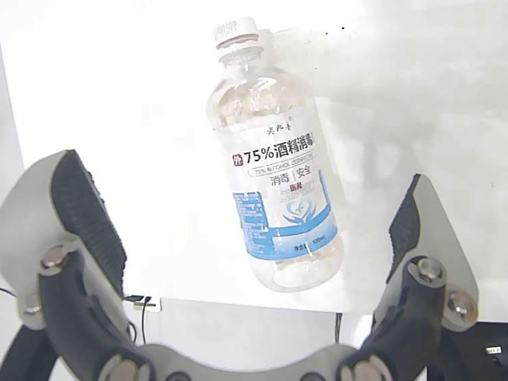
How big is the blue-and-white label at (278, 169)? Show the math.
Actual span ~ 9.0 cm
Edge pixels: (264, 117), (301, 255)
Span in pixels = sqrt((301 - 264)**2 + (255 - 117)**2) = 143 px
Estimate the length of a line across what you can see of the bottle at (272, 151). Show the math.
Actual span ~ 17.8 cm
Edge pixels: (234, 18), (312, 286)
Span in pixels = sqrt((312 - 234)**2 + (286 - 18)**2) = 279 px
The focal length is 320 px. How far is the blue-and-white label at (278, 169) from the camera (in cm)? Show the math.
Distance = focal length * actual span / span in pixels = 320 * 9.0 / 143 = 20.1 cm
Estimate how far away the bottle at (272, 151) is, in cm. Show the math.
Distance = focal length * actual span / span in pixels = 320 * 17.8 / 279 = 20.4 cm
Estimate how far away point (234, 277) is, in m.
0.287
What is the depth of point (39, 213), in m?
0.091
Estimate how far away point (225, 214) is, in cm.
27.5
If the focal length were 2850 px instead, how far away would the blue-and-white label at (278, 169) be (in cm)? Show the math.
Distance = focal length * actual span / span in pixels = 2850 * 9.0 / 143 = 179.4 cm
